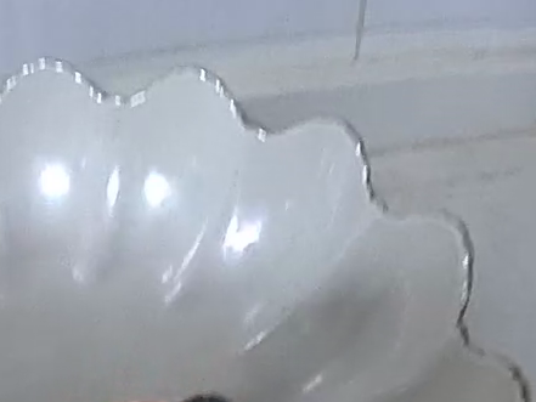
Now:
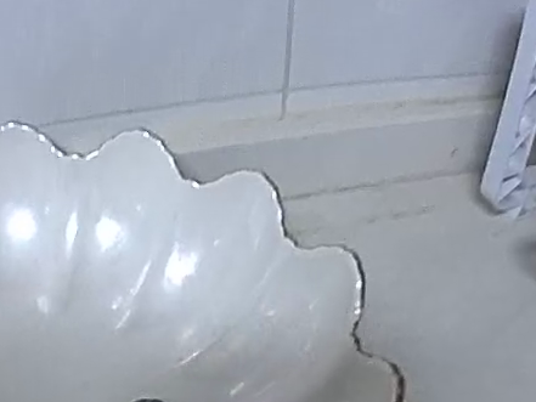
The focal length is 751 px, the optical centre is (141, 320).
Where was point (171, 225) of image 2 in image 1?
[232, 182]
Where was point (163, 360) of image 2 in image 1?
[222, 343]
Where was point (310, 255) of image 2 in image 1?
[401, 224]
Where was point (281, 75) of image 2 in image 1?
[355, 13]
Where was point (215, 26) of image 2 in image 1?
out of view
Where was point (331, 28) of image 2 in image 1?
out of view
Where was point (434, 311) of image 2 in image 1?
[529, 289]
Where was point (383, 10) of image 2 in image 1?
out of view
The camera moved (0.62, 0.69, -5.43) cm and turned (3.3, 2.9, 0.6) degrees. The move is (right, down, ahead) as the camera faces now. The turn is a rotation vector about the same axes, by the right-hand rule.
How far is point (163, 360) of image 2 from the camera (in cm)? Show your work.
In image 1: (222, 343)
Lens distortion: small
Without the rotation = (222, 343) rotated by (-3.3, -2.9, -0.6) degrees = (184, 386)
Disparity in y = 386 - 360 = 26 px
Pixels from centre = 386 - 320 = 66 px
Depth = (focal length * move down - pixels from centre * move ahead) / disparity = (751 * 0.69 - 66 * (-5.43)) / 26 = (518.19 - (-358.38)) / 26 = 876.57 / 26 = 33.7 cm
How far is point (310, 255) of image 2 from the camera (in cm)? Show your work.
In image 1: (401, 224)
Lens distortion: too large to triangulate
Depth ~ 29.7 cm
